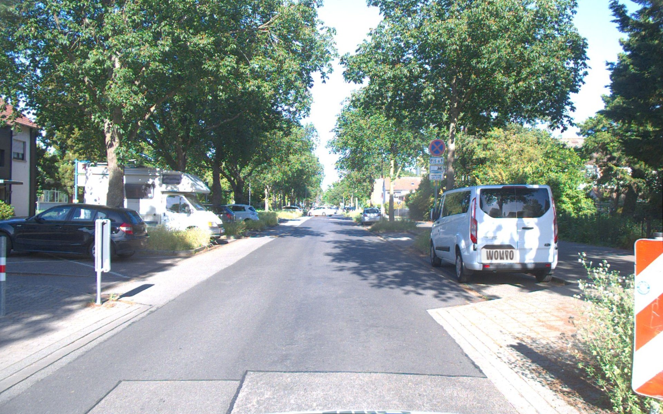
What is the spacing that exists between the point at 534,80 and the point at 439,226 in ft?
21.4

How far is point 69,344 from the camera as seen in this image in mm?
6221

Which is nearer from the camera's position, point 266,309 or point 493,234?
point 266,309

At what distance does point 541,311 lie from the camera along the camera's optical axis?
8229 mm

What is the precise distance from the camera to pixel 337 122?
38.7 metres

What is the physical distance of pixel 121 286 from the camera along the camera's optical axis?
1107cm

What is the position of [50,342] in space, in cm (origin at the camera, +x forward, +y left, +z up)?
(630, 323, -150)

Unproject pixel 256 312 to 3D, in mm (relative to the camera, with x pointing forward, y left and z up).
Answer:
(8015, 1163, -1496)

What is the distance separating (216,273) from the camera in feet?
43.7

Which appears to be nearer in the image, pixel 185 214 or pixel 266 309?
pixel 266 309

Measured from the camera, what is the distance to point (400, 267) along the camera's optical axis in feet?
49.2

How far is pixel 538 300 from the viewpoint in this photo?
9227 millimetres

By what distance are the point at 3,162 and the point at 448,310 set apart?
121 feet

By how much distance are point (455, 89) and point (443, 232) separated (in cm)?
845

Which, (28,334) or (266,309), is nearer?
(28,334)

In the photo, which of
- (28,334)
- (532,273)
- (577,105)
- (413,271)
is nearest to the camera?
(28,334)

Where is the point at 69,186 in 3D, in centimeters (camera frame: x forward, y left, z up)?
(4462, 2141, 131)

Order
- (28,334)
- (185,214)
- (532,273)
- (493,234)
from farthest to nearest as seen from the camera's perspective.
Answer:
(185,214) > (532,273) > (493,234) > (28,334)

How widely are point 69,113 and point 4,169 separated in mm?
16619

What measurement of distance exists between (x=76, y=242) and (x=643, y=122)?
14.3m

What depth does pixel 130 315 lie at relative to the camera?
8.03m

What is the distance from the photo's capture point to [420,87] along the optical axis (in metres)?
22.4

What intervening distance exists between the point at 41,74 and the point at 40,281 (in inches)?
496
